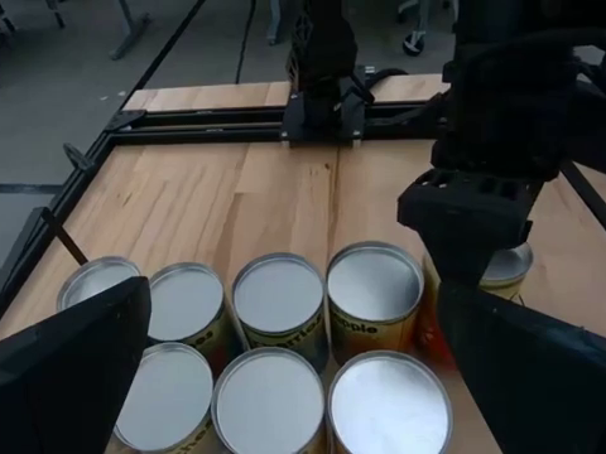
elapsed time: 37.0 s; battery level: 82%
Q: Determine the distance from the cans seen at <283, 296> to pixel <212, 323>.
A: 54 mm
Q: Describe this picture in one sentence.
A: A group of metal cans stands on a light wooden tabletop between the dark fingers of a gripper, with black robot equipment behind them.
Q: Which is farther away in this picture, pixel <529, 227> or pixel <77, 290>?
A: pixel <77, 290>
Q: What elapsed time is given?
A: The elapsed time is 37.0 s.
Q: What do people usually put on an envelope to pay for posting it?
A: A postage stamp
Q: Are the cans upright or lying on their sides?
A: Standing upright
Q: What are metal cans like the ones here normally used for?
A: They are normally used to store and preserve food.
